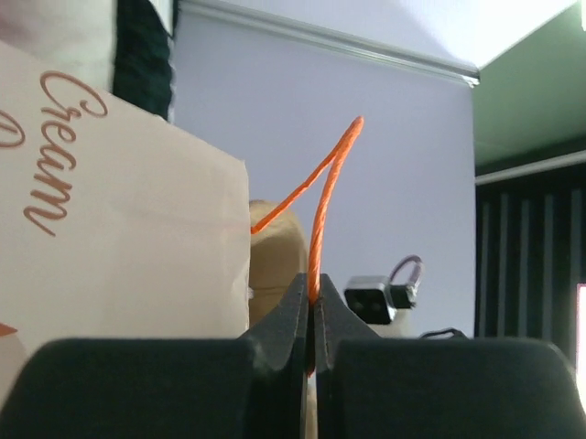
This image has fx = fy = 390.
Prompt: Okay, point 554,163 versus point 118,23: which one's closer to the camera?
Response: Point 118,23.

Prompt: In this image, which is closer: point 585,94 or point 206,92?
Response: Point 206,92.

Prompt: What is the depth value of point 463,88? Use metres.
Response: Roughly 0.96m.

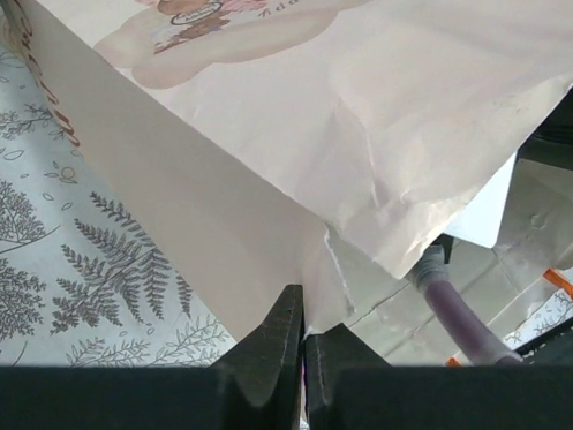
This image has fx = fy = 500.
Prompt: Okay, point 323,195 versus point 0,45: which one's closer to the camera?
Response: Point 323,195.

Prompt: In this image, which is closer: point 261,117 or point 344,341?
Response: Point 344,341.

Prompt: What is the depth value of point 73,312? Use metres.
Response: Roughly 0.31m.

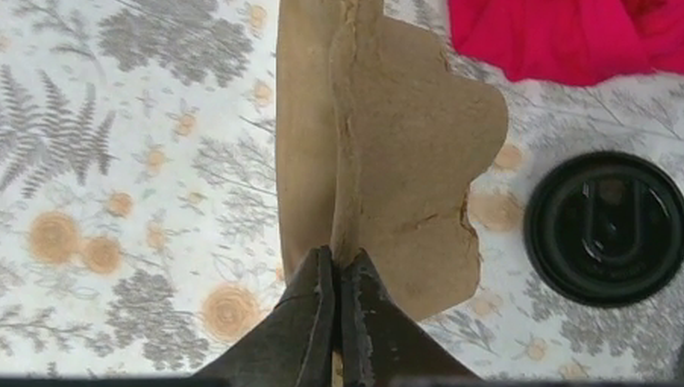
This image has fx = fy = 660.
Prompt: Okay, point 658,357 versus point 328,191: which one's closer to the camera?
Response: Point 328,191.

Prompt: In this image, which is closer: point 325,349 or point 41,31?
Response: Point 325,349.

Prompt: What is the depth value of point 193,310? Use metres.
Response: Roughly 0.48m.

